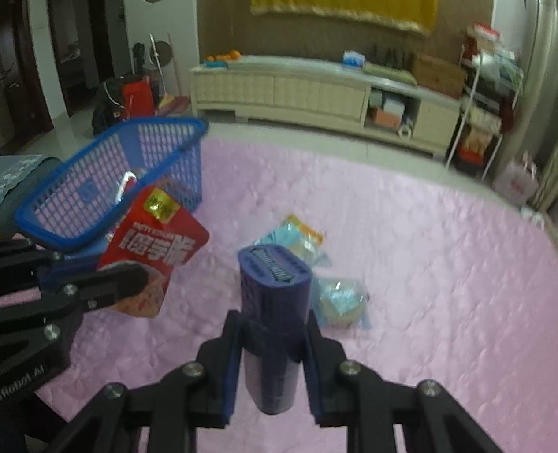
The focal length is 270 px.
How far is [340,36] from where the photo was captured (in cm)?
145.9

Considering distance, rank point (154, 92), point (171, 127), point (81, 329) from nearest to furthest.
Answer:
point (81, 329)
point (171, 127)
point (154, 92)

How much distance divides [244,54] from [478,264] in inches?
78.38

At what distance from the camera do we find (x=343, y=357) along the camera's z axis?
8.6cm

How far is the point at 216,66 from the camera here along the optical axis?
4.932ft

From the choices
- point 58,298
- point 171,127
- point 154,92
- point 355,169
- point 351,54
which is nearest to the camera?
point 58,298

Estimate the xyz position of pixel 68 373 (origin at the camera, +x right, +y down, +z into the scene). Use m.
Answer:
(-0.239, 0.161, 0.201)

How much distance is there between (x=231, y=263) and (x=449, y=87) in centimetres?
169.2

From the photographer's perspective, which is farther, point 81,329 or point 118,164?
point 118,164

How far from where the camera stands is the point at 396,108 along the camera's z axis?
141.6 centimetres

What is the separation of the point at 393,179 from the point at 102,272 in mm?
514

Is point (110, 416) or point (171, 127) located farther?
point (171, 127)

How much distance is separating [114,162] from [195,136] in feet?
0.575

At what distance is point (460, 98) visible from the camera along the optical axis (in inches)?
49.38

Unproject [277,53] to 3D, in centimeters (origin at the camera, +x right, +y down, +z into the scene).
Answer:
(0.2, -124.4, 165.4)

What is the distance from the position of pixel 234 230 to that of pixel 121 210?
18.5 centimetres

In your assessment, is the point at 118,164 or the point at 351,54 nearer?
the point at 118,164

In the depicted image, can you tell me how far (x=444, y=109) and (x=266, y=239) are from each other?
62.45 inches

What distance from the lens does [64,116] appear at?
6.943 feet

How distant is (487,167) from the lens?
135.4cm

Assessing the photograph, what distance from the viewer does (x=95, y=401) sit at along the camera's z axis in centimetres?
5.3

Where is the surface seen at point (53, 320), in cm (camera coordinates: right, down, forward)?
(-9.1, 3.6, 7.5)

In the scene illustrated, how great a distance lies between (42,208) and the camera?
0.251 meters
